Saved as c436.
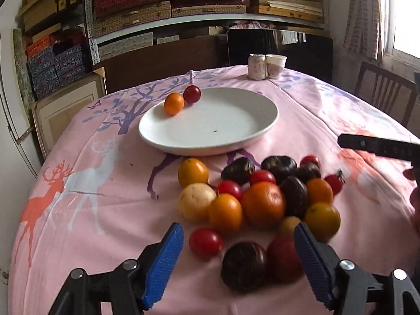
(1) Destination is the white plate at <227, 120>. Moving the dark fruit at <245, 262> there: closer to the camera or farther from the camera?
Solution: Farther.
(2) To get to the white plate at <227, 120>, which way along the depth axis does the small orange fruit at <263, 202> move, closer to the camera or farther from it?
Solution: Farther.
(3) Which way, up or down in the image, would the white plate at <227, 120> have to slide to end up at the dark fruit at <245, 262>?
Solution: Down.
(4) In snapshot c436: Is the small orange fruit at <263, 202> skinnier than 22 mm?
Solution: No.
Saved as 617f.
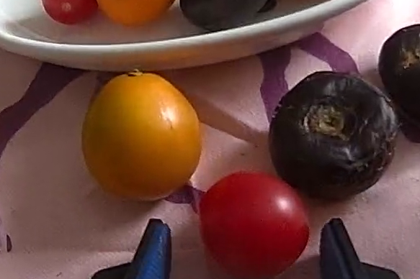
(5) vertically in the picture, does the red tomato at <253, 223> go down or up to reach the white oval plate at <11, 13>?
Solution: Up.
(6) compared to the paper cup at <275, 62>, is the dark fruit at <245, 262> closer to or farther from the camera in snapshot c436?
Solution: Closer.
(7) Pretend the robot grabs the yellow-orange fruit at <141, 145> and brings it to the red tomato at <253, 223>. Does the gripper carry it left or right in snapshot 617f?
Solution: Right.
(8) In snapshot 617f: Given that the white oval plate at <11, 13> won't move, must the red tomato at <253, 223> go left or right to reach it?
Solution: Left.
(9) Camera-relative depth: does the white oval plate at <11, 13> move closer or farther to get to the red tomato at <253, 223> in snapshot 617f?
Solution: Closer.
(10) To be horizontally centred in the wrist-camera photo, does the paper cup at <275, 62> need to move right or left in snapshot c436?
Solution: Left.
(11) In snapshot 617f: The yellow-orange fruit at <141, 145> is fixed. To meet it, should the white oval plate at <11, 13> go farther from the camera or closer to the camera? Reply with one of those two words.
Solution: Closer.
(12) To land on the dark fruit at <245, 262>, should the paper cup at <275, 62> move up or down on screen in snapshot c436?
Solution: Down.
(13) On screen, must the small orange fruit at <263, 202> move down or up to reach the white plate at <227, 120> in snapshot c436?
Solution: Up.
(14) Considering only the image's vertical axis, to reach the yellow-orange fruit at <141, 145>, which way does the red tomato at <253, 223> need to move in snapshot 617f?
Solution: Up.
